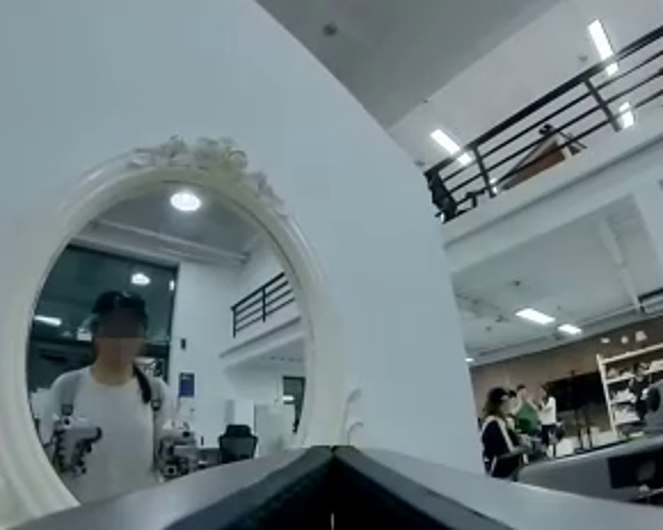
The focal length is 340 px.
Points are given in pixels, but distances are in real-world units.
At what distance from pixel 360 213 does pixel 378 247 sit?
10.5 cm

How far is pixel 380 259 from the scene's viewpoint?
0.904 metres

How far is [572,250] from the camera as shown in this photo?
122.28 inches

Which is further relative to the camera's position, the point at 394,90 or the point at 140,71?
the point at 394,90

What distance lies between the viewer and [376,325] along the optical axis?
0.770 m

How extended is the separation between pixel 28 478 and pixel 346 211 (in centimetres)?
80.6

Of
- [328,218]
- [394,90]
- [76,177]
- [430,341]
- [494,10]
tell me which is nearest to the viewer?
[76,177]

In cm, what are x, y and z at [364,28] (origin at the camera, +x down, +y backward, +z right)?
(-296.4, -383.7, 42.2)

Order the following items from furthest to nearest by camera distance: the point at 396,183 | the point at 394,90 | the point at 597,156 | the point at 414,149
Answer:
the point at 414,149 > the point at 394,90 > the point at 597,156 > the point at 396,183

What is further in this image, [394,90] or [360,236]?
[394,90]

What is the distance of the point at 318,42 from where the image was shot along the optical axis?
13.150 ft

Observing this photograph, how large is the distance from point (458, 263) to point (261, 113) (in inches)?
116.80

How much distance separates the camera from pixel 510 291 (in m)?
4.048

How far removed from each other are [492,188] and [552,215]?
0.772 m

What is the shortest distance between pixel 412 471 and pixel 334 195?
2.676ft

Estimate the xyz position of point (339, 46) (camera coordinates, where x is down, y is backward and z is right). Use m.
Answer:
(-2.843, -4.069, 0.112)

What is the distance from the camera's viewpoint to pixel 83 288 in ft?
1.411

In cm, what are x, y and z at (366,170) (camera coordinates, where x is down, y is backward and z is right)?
(-30.0, -106.6, 11.2)

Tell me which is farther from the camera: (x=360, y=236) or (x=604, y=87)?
(x=604, y=87)

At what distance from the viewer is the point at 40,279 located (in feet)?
1.222

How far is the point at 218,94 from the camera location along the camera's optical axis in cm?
72.2

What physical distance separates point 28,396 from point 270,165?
24.05 inches

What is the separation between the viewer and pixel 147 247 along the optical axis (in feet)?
1.702
